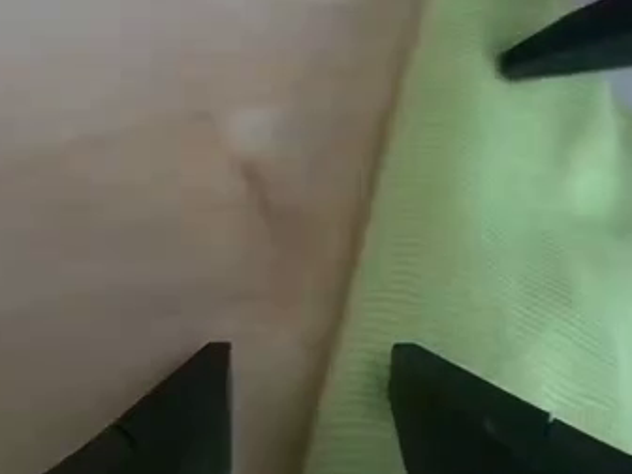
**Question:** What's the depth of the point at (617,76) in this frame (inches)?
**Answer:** 8.8

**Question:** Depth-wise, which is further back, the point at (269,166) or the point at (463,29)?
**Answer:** point at (463,29)

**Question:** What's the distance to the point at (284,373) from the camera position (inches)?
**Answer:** 4.6

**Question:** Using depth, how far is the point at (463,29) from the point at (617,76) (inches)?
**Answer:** 3.7

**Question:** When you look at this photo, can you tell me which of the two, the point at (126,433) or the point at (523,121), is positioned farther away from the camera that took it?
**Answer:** point at (523,121)

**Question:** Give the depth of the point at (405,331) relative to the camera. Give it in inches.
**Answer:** 5.0

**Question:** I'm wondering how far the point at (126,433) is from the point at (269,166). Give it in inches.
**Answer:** 2.8

